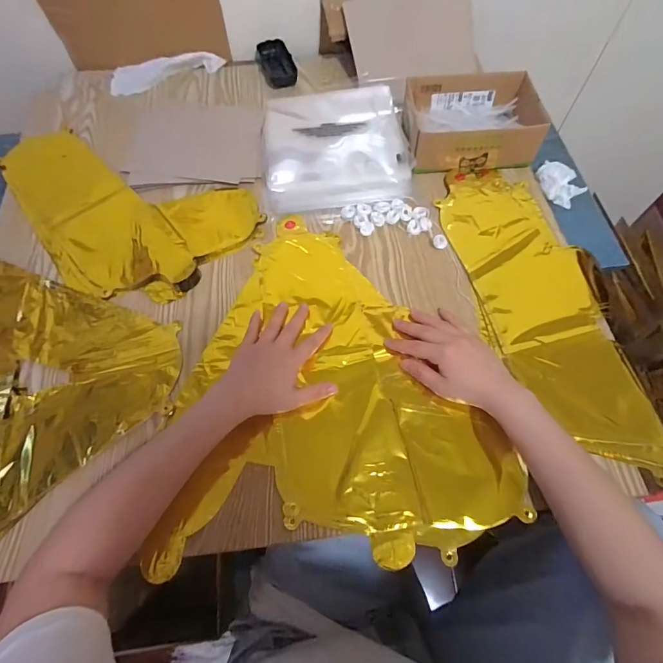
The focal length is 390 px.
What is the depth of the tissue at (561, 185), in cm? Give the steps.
Endpoints: (535, 171), (571, 207)
True size ≈ 7.4 cm
Apparent size = √((571 - 535)² + (207 - 171)²) = 51 px
Distance from the camera = focal length × true size / apparent size = 390 × 7.4 / 51 = 56.6 cm
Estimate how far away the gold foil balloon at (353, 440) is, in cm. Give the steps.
Endpoints: (162, 517), (535, 514)
True size ≈ 44.0 cm
Apparent size = √((535 - 162)² + (517 - 514)²) = 373 px
Distance from the camera = focal length × true size / apparent size = 390 × 44.0 / 373 = 46.0 cm
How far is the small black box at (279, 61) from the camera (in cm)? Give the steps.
Endpoints: (266, 40), (286, 87)
True size ≈ 9.2 cm
Apparent size = √((286 - 266)² + (87 - 40)²) = 51 px
Distance from the camera = focal length × true size / apparent size = 390 × 9.2 / 51 = 70.4 cm
